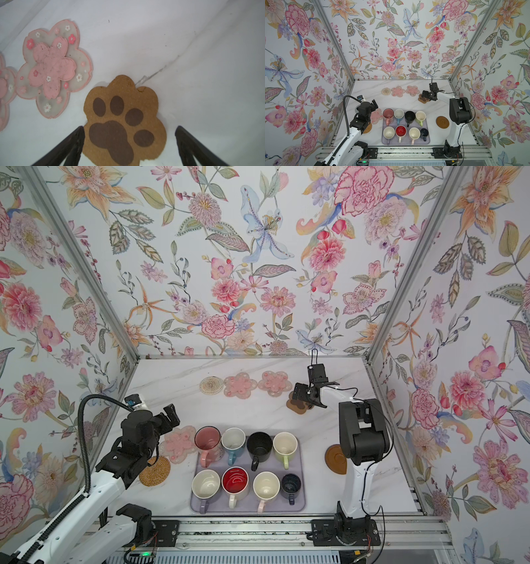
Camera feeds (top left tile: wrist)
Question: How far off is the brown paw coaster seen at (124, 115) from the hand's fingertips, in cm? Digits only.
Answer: 3

